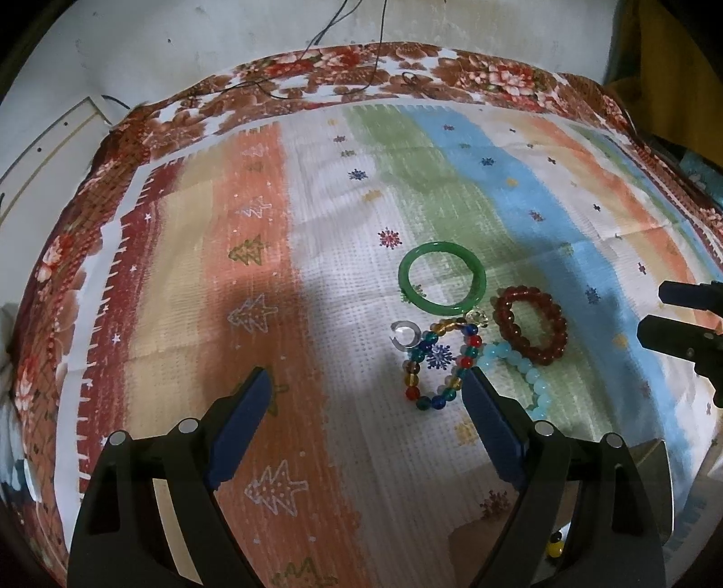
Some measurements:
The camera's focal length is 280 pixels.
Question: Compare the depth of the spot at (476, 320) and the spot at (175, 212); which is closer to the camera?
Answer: spot at (476, 320)

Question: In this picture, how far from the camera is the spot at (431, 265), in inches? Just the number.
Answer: 9.4

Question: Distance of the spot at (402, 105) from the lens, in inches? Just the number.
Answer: 17.6

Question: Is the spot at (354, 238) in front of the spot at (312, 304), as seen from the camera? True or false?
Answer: false

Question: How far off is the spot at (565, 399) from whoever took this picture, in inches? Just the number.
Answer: 6.6

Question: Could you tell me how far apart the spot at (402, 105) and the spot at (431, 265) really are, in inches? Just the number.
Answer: 16.1

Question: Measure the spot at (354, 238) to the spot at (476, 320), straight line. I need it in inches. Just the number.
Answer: 5.2

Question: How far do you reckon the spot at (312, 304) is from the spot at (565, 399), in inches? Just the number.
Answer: 8.7

